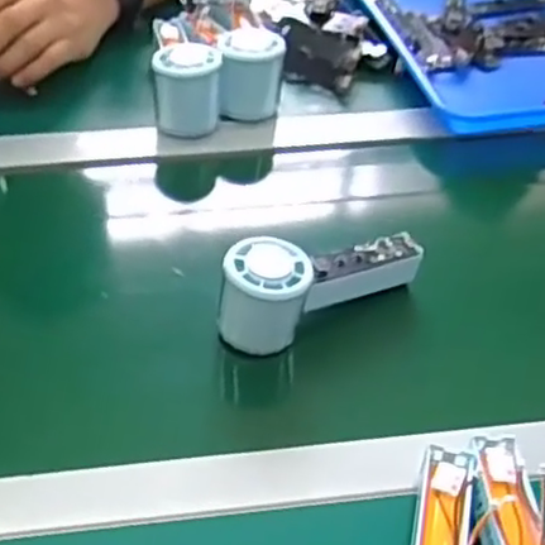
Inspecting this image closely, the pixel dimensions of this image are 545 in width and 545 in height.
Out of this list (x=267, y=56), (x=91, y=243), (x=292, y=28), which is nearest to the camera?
(x=267, y=56)

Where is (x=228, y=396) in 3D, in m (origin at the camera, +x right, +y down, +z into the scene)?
(-0.033, 0.093, 0.609)

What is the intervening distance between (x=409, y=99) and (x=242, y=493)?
1.545ft

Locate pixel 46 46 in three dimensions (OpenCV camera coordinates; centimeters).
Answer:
(-19.8, -19.5, 73.1)

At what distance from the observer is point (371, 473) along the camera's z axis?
1.532ft

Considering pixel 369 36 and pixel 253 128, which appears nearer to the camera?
pixel 253 128

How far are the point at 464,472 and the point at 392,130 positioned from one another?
1.264 ft

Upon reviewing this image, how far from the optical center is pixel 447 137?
2.493 feet

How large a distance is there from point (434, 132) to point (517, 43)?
6.75 inches

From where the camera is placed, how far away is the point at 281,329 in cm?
55.5

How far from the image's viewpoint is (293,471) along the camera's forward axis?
47.0 cm

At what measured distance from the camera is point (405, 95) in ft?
2.649

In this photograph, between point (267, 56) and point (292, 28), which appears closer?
point (267, 56)

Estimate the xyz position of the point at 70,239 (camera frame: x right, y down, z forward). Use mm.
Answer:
(-277, -44, 1116)

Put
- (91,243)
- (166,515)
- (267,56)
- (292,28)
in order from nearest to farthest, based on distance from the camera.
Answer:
(166,515), (267,56), (292,28), (91,243)

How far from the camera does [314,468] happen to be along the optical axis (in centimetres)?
47.1

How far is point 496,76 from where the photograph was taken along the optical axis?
32.28 inches

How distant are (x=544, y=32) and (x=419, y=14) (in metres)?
0.125

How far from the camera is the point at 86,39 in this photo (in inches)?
30.53

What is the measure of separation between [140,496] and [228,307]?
14.6cm

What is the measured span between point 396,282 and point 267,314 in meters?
0.113

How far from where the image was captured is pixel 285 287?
530 mm
